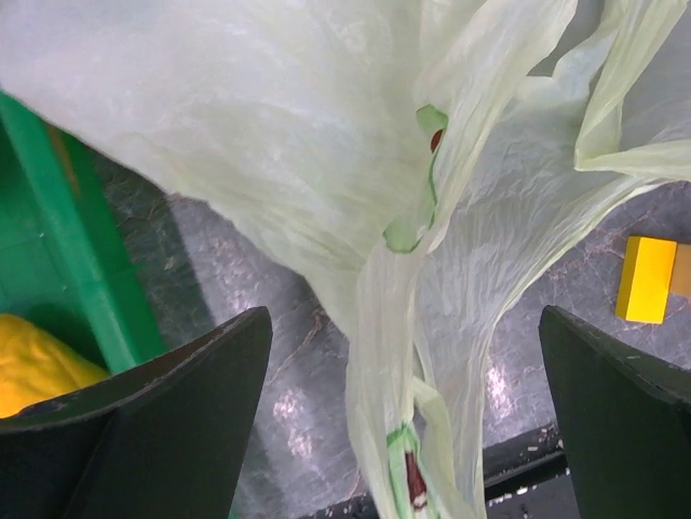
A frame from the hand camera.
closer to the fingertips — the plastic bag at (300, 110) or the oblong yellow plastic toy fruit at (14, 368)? The plastic bag.
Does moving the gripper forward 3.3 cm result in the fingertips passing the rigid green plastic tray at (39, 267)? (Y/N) N.
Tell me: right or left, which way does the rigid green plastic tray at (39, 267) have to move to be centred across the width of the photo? Right.
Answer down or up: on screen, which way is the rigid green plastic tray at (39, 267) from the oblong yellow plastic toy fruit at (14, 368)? Up.
